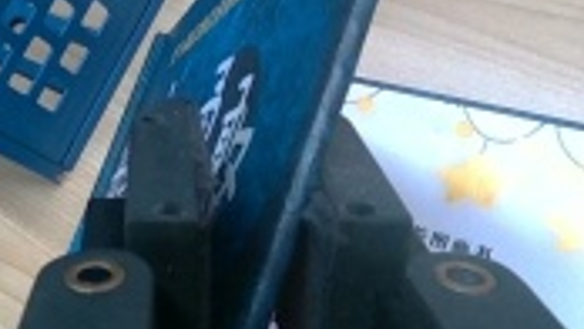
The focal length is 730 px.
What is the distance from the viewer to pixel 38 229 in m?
0.293

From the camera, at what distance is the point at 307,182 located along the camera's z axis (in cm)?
8.3

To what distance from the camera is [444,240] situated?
24.2 cm

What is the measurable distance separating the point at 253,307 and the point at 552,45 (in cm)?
19.8

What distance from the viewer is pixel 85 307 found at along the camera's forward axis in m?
0.066

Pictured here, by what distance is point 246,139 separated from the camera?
4.28 inches

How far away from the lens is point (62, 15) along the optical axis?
0.302 metres

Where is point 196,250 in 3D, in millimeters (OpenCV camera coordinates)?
(-10, 9, 78)

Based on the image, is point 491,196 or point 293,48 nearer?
point 293,48

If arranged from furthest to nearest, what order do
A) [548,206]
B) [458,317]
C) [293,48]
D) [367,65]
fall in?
1. [367,65]
2. [548,206]
3. [293,48]
4. [458,317]

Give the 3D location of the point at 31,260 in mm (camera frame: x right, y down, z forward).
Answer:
(-107, 40, 290)

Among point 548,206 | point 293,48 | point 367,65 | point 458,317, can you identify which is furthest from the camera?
point 367,65

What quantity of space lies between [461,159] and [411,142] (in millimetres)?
17

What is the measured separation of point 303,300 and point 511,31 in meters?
0.197

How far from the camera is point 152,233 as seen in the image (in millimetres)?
77

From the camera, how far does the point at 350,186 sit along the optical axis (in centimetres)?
8.3

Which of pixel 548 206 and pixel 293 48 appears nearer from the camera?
pixel 293 48

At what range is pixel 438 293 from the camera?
0.074 m

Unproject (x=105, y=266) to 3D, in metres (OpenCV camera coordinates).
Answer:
(-0.019, 0.010, 0.073)

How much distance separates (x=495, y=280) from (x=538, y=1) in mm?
201
